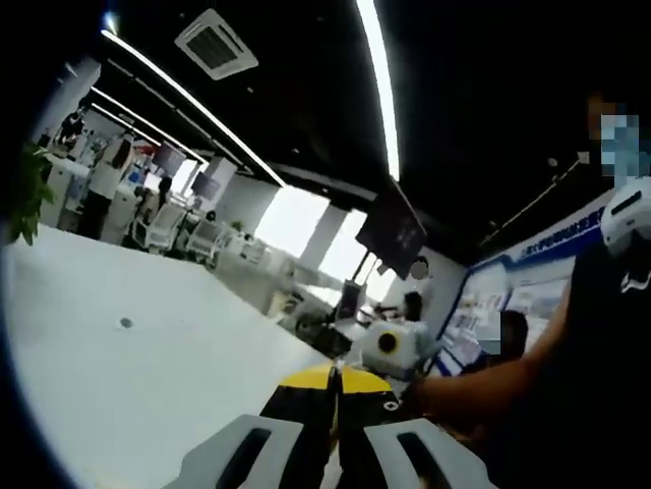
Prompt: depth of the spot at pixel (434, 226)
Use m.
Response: 3.694 m

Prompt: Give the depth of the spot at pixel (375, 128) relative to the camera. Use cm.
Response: 225.7 cm

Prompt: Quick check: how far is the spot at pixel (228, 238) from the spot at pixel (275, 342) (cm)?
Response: 350.0 cm

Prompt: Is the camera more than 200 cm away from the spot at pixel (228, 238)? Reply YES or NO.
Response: YES

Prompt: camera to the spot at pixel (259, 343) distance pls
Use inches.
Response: 27.8 in

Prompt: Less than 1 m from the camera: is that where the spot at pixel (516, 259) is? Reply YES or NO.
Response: NO

